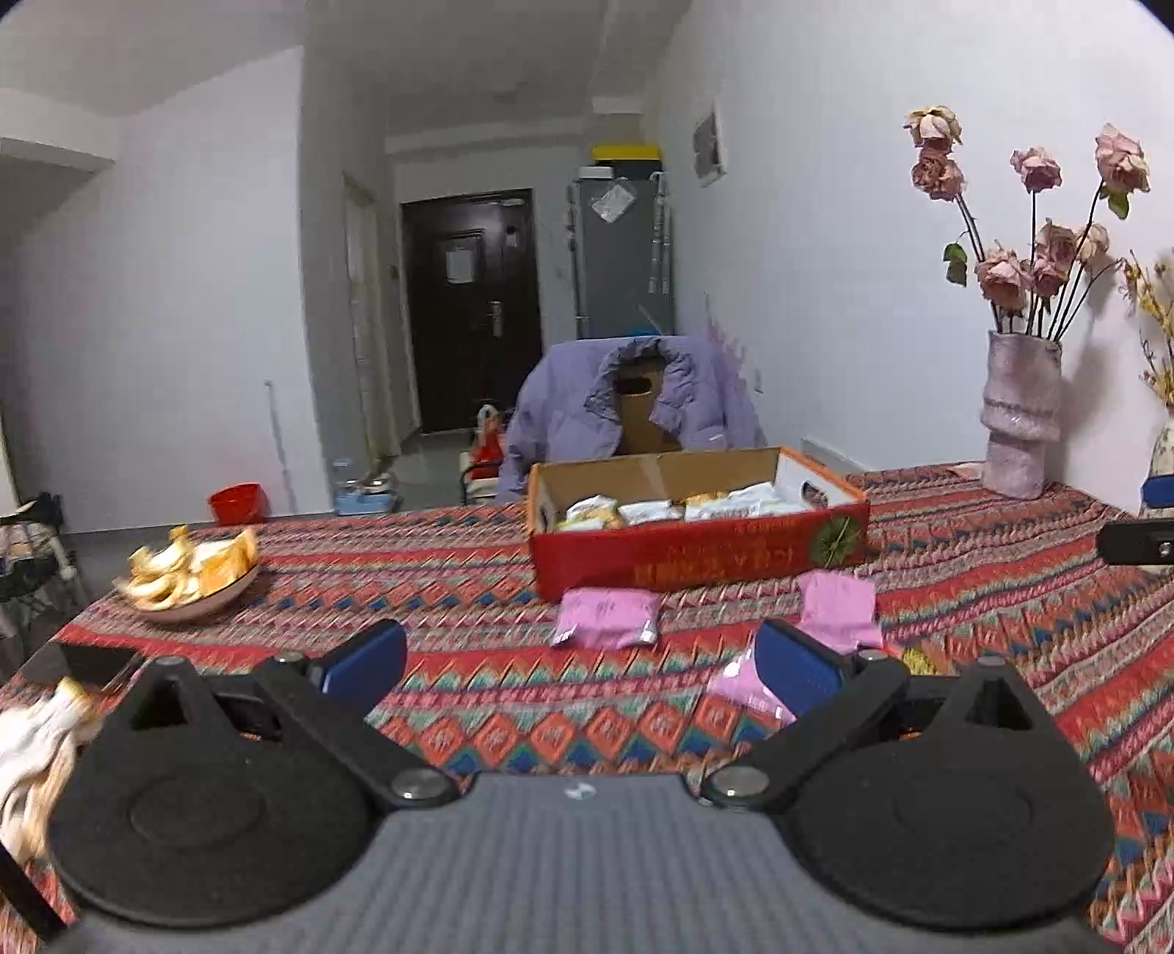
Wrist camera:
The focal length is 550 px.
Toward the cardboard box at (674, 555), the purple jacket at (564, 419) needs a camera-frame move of 13 centimeters to the right, 23 centimeters down and 86 centimeters back.
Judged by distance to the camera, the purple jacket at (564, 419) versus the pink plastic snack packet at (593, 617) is farther.
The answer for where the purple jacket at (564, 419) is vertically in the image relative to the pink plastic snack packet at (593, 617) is up.
